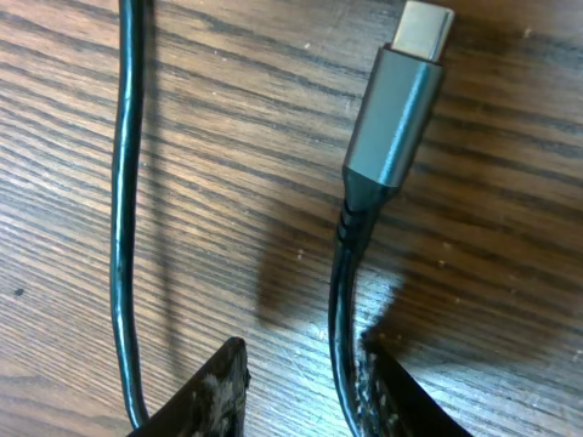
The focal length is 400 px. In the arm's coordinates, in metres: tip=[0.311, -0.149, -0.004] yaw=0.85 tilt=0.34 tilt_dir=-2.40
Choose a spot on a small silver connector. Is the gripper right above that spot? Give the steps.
Small silver connector: pixel (425, 18)
Spot straight below the gripper: (310, 344)
Gap right in the image ≈ 0.020 m
Gap up in the image ≈ 0.073 m
Image right, in the arm's axes = (cos(yaw), sin(yaw)) = (cos(0.85), sin(0.85)) = (0.660, 0.751)
Image up, in the arm's axes = (-sin(yaw), cos(yaw)) = (-0.751, 0.660)
Move = gap right * image right + gap up * image up = 0.020 * (0.660, 0.751) + 0.073 * (-0.751, 0.660) = (-0.042, 0.063) m
Goal = tip + move = (0.311, -0.149) + (-0.042, 0.063) = (0.269, -0.086) m
Distance to move = sqrt((-0.042)^2 + 0.063^2) = 0.076 m
Lined up (within 0.02 m)? 0.076 >= 0.02, so no
